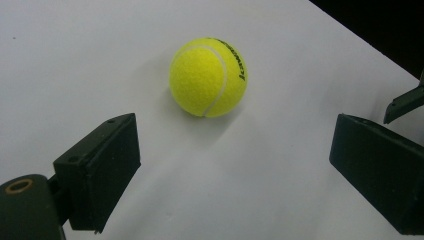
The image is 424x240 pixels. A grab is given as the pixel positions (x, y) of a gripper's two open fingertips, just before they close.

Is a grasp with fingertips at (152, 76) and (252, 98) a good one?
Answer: Yes

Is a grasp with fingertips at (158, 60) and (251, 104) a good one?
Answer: Yes

